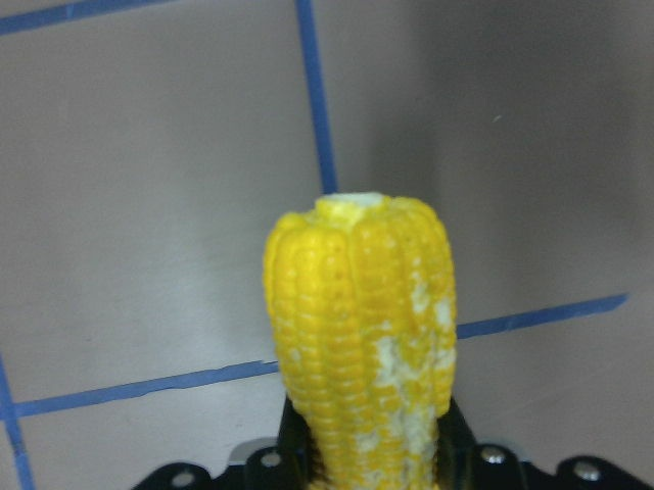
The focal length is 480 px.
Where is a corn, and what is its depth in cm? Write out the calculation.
Position in the image: (360, 270)
Opposite edges: (275, 341), (454, 341)
Span in the image = 454 - 275 = 179 px
Real span ≈ 5.7 cm
Depth = focal length × real span / span in the image = 480 × 5.7 / 179 = 15.3 cm
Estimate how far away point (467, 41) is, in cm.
26.0
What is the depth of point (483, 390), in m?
0.306
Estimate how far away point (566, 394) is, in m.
0.307
